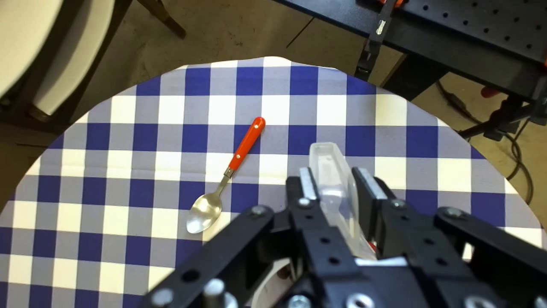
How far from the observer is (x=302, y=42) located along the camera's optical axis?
4.177 ft

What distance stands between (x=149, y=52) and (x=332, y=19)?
1.153 m

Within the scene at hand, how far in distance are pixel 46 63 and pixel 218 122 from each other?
703 mm

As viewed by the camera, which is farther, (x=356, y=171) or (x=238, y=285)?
(x=356, y=171)

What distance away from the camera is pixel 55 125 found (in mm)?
961

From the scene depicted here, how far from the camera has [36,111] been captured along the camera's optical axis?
2.907ft

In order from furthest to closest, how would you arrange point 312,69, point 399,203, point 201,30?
point 201,30 > point 312,69 > point 399,203

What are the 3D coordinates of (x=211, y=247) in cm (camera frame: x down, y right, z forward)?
(3.0, -2.0, 10.1)

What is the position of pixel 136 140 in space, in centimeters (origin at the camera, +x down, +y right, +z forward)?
(-2.3, -22.5, 51.3)

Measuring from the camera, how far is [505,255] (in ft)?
0.328

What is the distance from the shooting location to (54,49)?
88.9 centimetres

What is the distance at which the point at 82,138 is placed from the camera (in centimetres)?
53.0

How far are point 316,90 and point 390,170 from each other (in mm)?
158

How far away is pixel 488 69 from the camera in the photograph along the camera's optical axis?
39.6 centimetres

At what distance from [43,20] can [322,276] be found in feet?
3.165

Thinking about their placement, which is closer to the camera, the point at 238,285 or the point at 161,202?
the point at 238,285

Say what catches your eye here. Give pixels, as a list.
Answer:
- handle (328,167)

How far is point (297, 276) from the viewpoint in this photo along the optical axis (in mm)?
119
